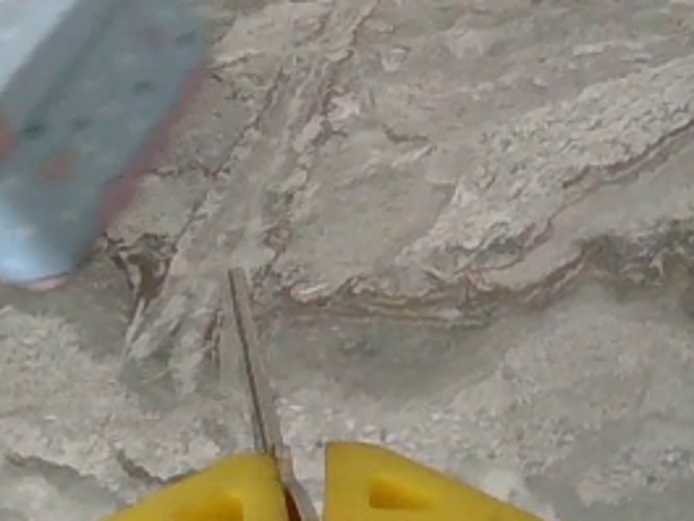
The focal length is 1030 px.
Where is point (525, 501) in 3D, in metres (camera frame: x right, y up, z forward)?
(0.044, -0.059, 0.266)

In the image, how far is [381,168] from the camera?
35.0 cm

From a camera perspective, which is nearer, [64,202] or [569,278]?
[569,278]

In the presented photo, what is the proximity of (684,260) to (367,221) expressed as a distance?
0.327 feet

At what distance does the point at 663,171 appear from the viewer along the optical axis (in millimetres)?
310

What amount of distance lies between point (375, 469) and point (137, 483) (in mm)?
234

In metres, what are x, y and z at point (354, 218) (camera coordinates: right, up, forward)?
(0.002, 0.014, 0.340)

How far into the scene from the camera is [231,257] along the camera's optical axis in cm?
34.9

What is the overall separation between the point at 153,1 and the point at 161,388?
0.136 meters

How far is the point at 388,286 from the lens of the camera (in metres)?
0.320

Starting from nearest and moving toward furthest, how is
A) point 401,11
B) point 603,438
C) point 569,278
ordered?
point 603,438, point 569,278, point 401,11

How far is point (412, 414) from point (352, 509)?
21.0 cm

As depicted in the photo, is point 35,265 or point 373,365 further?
point 35,265

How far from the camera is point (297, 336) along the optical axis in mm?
320

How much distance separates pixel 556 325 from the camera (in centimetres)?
29.2

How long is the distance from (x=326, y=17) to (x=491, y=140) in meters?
0.108

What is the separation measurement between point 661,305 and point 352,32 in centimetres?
17.5

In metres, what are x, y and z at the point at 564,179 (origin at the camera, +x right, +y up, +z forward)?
(0.067, 0.026, 0.322)

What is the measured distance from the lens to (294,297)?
0.329 m

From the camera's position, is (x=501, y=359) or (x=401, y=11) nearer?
(x=501, y=359)

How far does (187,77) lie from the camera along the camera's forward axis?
1.296ft

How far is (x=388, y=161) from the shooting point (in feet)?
1.152

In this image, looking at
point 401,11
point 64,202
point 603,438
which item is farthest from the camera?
point 401,11
